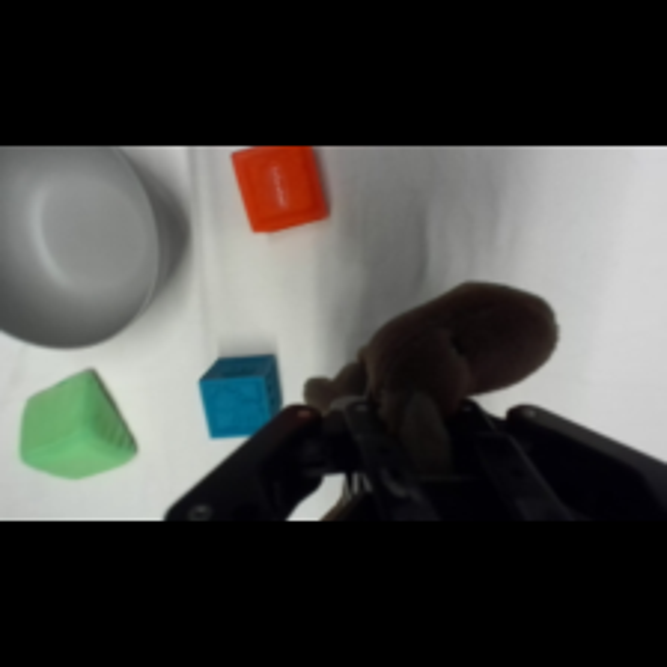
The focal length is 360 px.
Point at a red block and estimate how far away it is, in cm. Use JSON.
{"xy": [281, 186], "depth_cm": 25.1}
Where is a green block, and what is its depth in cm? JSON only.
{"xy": [75, 427], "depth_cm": 32.4}
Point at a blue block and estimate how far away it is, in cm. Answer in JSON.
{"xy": [239, 394], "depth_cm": 29.9}
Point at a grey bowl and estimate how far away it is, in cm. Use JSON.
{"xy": [66, 245], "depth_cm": 31.7}
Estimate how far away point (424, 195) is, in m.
0.297
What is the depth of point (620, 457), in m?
0.094
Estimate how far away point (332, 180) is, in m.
0.296
